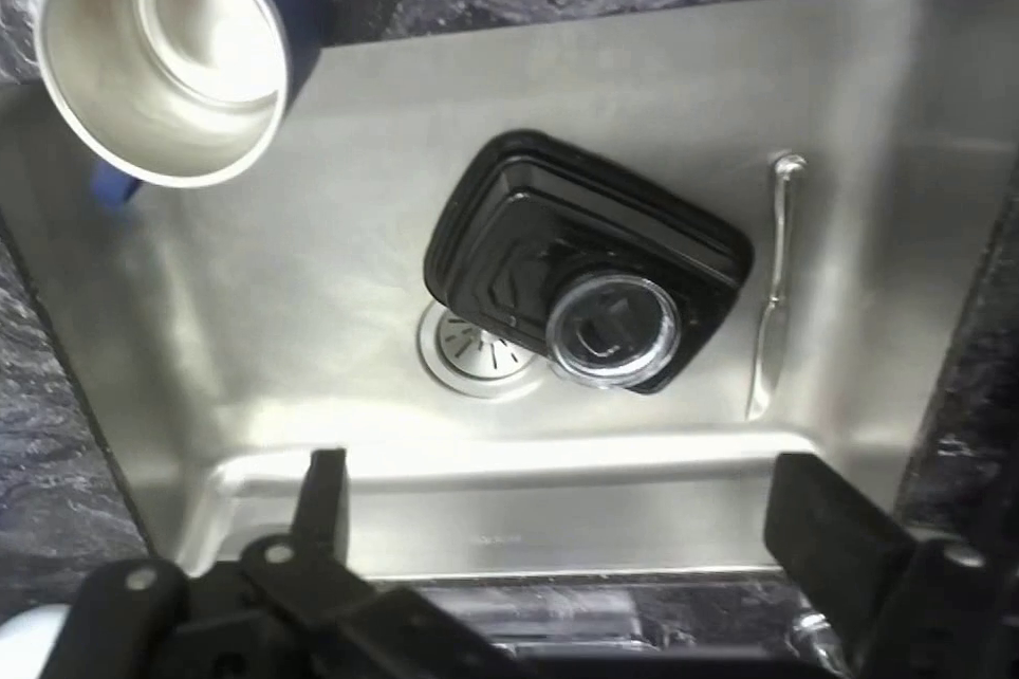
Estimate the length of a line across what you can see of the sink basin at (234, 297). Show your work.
Real size ≈ 55.2 cm
Edges: (66, 362), (980, 258)
Size in pixels = √((980 − 66)² + (362 − 258)²) = 920 px
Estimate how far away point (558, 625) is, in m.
0.63
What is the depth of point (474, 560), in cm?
65.8
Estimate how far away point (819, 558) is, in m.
0.14
